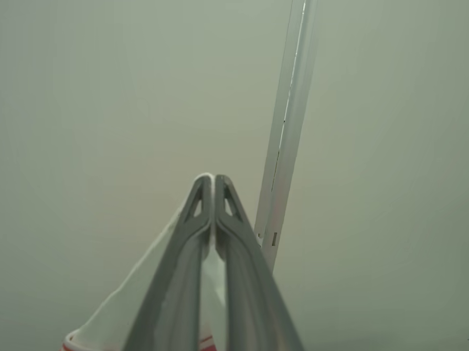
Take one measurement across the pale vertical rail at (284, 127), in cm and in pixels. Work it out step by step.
Real span ≈ 7.1 cm
Opposite edges: (271, 125), (301, 130)
Span in the image = sqrt((301 - 271)^2 + (130 - 125)^2) = 30 px
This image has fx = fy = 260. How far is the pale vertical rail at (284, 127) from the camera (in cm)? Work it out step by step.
Depth = focal length * real span / span in the image = 260 * 7.1 / 30 = 61.5 cm
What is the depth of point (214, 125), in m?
0.53
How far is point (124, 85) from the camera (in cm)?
46.4
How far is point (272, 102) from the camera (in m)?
0.55
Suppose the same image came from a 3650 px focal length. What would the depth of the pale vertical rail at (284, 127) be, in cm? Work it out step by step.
Depth = focal length * real span / span in the image = 3650 * 7.1 / 30 = 863.8 cm
